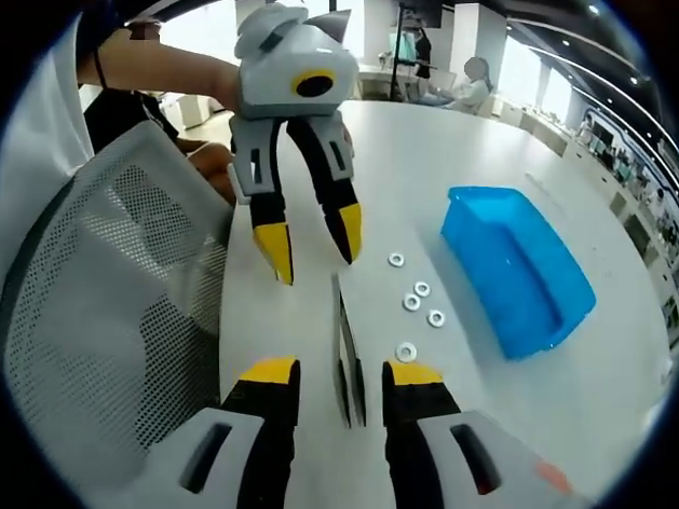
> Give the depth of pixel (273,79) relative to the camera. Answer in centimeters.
10.1 centimeters or so.
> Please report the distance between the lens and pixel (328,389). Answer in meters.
The camera is 0.132 meters from pixel (328,389).
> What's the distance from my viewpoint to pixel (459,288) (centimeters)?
18.4 centimeters.
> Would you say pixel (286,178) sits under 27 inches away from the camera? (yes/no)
yes
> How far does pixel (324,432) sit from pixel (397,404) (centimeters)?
Roughly 8.2 centimeters.
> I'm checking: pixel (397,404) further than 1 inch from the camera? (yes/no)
yes
